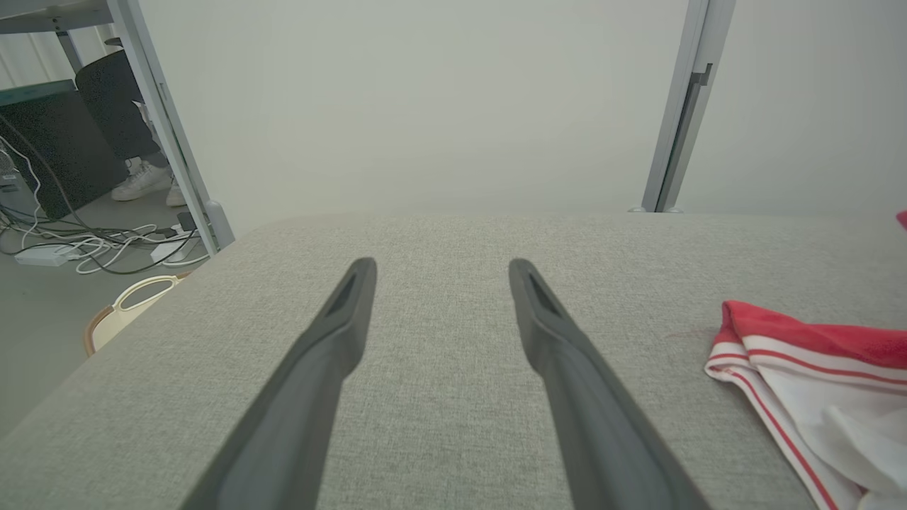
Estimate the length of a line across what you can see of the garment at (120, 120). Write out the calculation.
Real size ≈ 40.6 cm
Edge pixels: (97, 60), (134, 156)
Apparent size = sqrt((134 - 97)^2 + (156 - 60)^2) = 103 px
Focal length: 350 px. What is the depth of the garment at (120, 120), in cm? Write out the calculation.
Distance = focal length * real size / apparent size = 350 * 40.6 / 103 = 138.0 cm
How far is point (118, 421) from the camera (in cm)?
20.6
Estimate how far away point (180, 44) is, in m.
0.667
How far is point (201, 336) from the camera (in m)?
0.269
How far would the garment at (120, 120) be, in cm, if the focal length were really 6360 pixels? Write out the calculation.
Distance = focal length * real size / apparent size = 6360 * 40.6 / 103 = 2507.0 cm
